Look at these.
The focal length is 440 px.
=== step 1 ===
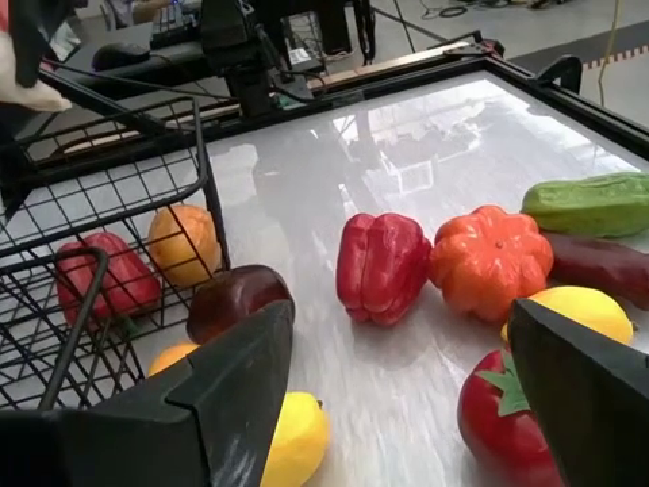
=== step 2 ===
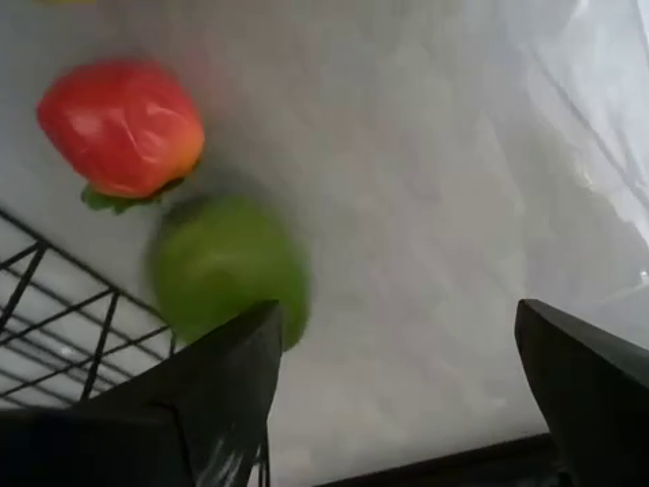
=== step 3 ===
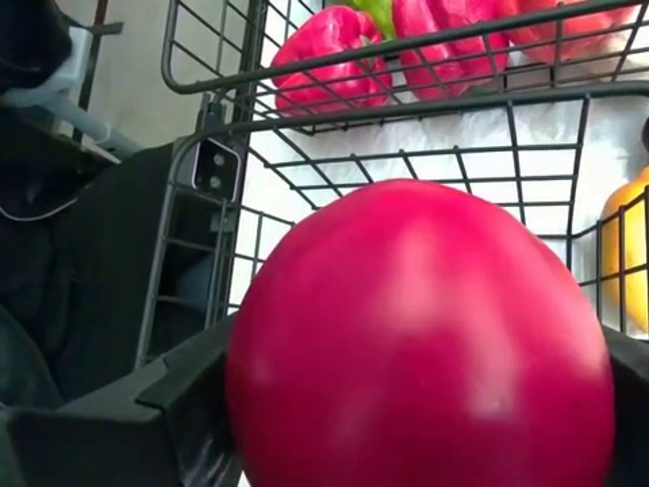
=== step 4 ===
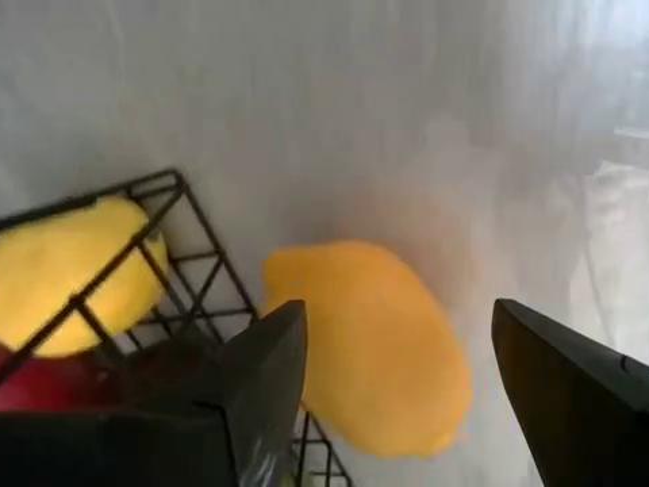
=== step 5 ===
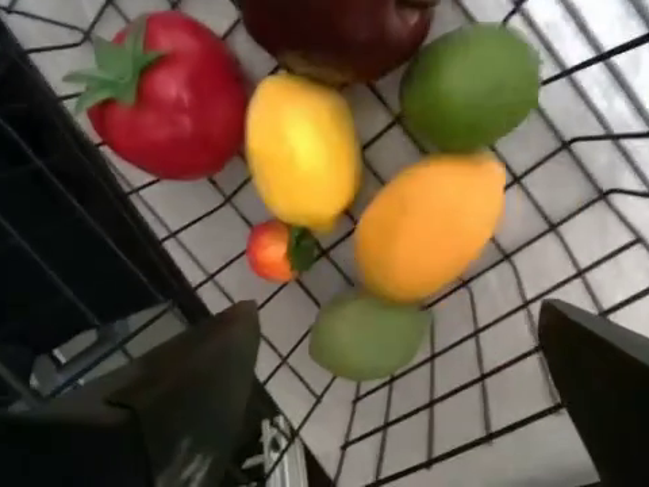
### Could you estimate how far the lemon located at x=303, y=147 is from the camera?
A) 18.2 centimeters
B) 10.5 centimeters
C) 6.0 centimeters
A) 18.2 centimeters

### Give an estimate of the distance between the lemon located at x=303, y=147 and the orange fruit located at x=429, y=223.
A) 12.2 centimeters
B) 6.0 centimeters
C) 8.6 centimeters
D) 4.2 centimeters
B) 6.0 centimeters

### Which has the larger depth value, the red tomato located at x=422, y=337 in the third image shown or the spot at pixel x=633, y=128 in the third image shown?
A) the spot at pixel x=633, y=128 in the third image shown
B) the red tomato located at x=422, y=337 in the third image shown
A) the spot at pixel x=633, y=128 in the third image shown

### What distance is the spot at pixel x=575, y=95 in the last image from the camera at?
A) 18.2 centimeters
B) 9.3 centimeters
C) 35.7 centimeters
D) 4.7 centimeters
A) 18.2 centimeters

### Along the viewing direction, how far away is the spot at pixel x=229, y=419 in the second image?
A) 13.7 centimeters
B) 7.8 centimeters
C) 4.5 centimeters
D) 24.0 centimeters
B) 7.8 centimeters

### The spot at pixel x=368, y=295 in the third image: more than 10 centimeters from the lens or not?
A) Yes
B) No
B) No

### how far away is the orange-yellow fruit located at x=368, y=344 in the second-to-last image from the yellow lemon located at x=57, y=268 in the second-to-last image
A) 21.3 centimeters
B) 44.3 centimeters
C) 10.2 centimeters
C) 10.2 centimeters

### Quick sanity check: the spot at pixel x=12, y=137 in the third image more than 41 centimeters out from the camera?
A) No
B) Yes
B) Yes

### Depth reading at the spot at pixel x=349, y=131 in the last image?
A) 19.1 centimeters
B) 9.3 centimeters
A) 19.1 centimeters

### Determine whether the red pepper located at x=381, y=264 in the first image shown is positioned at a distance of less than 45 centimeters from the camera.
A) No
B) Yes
B) Yes

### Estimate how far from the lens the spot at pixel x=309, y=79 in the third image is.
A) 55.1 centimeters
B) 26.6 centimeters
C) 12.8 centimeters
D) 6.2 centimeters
B) 26.6 centimeters

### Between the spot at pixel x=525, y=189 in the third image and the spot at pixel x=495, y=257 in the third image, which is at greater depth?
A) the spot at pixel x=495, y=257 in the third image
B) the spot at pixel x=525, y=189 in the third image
B) the spot at pixel x=525, y=189 in the third image

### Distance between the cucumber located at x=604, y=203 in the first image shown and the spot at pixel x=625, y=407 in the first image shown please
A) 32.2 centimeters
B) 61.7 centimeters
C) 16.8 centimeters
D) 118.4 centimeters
A) 32.2 centimeters

